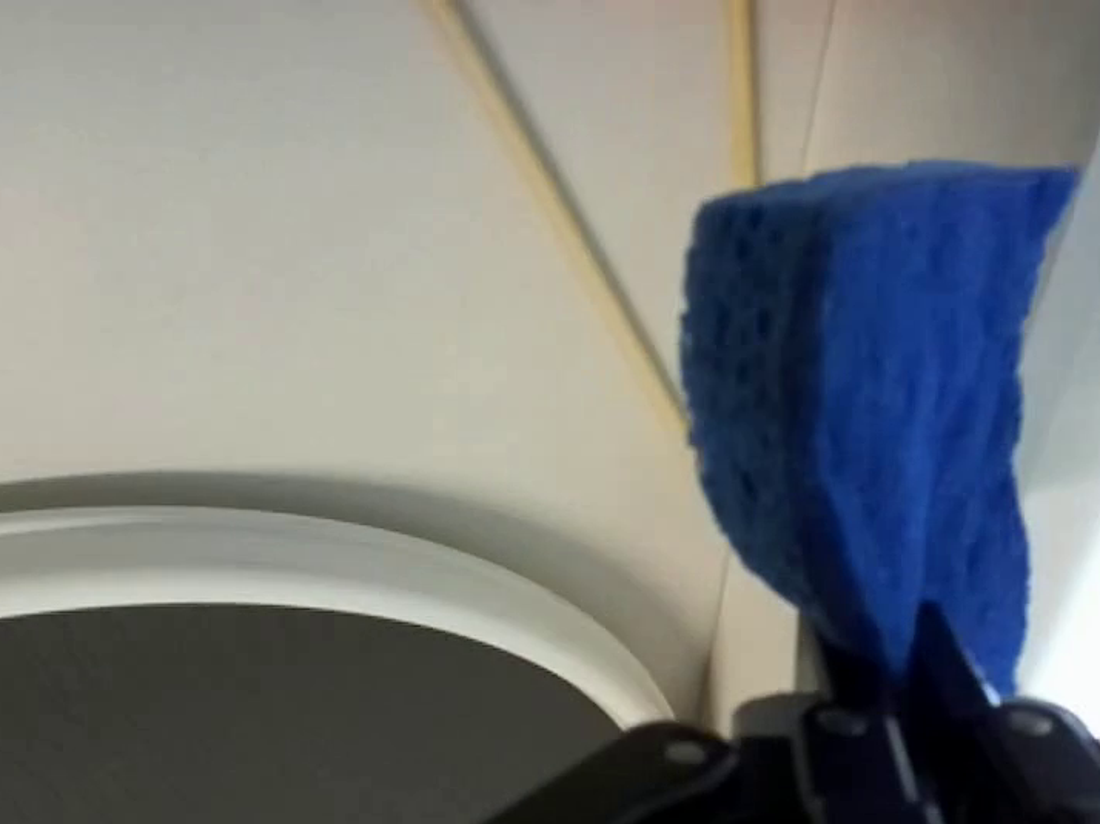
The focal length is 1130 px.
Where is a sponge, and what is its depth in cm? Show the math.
Pixel: (886, 385)
Endpoints: (685, 401), (1017, 440)
Apparent size = sqrt((1017 - 685)^2 + (440 - 401)^2) = 334 px
Physical size: about 4.6 cm
Distance = focal length * physical size / apparent size = 1130 * 4.6 / 334 = 15.6 cm
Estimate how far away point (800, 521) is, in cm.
14.5
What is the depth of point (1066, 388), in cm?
26.6
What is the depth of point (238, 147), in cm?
25.8
